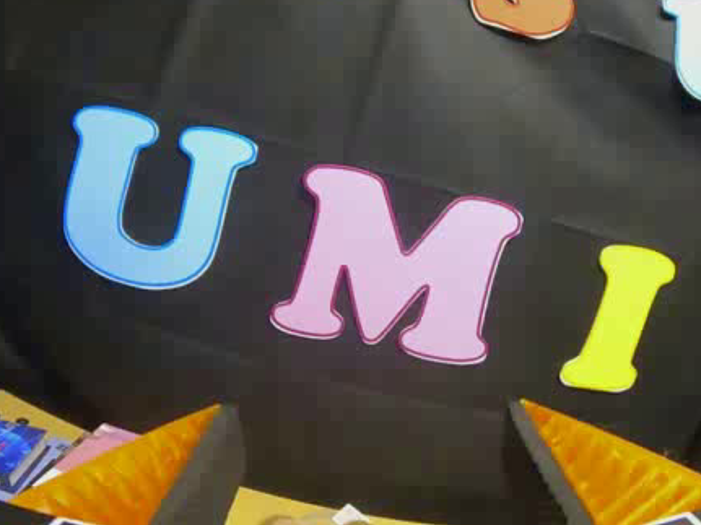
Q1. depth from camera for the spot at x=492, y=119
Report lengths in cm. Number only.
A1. 82.0

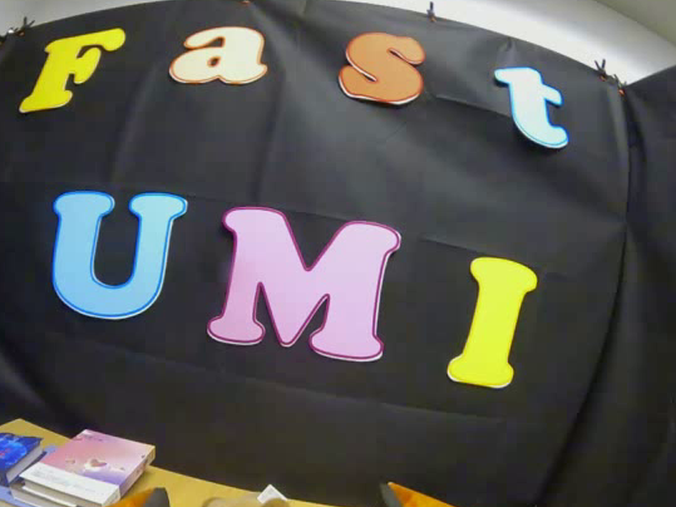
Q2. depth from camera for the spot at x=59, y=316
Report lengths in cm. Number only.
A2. 80.2

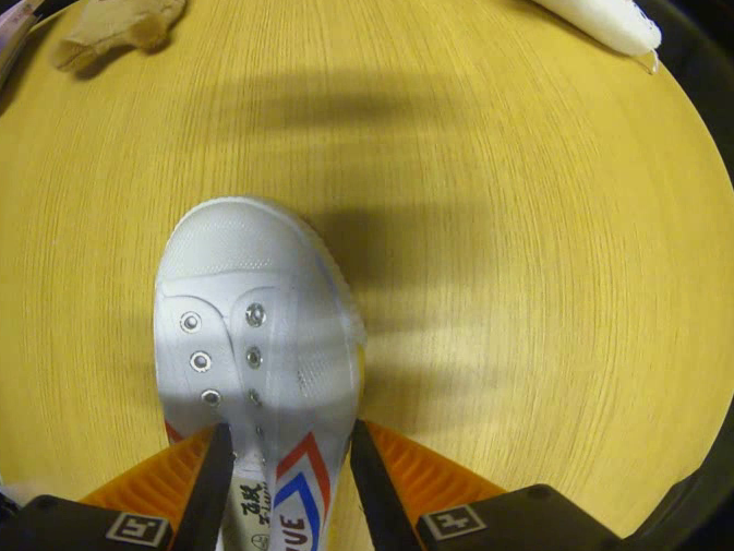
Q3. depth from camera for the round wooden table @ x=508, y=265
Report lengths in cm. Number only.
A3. 16.4

